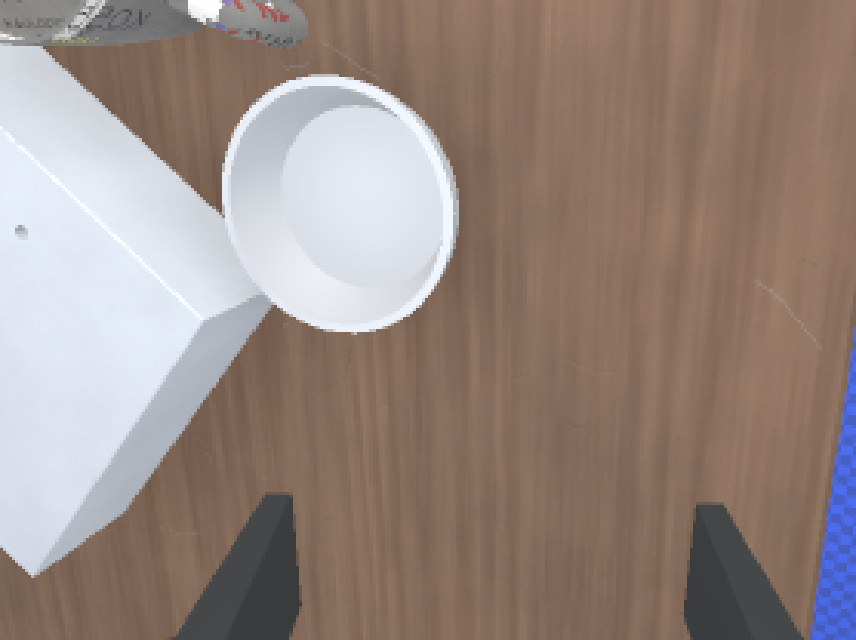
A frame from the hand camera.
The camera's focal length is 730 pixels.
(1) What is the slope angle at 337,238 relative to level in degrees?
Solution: about 0°
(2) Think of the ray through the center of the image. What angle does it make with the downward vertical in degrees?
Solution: about 29°
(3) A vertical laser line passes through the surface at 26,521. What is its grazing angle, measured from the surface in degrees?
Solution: about 90°
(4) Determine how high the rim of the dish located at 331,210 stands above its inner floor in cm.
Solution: about 1.9 centimetres
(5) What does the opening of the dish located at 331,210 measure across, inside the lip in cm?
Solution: about 7.2 centimetres
